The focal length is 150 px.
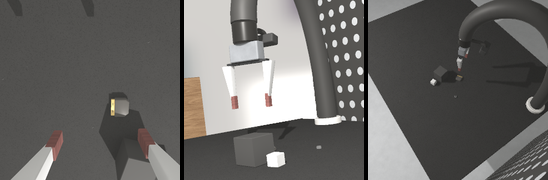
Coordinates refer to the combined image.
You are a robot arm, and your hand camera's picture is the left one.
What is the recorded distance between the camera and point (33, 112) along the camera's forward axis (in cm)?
27.7

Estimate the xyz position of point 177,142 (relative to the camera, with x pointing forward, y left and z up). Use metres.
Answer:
(0.274, -0.165, -0.100)

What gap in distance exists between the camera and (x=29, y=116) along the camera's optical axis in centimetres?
28.0

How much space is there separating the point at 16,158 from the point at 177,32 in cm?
36.6

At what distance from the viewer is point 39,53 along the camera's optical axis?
0.817 ft

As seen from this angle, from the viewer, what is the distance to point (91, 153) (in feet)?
0.958

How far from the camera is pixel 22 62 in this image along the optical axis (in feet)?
0.836

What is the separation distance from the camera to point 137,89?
252mm

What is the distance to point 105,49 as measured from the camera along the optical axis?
23.9 cm

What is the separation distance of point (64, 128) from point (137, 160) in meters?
0.137

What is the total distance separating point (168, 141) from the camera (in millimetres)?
274

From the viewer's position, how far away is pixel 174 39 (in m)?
0.227

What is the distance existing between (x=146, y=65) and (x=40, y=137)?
0.759ft

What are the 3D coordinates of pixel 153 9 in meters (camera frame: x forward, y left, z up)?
(0.219, -0.095, 0.121)

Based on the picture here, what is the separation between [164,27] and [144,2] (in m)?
0.049

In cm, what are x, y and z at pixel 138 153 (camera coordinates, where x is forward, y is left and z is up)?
(24.1, -7.9, -10.4)

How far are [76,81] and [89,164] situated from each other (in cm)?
16.9
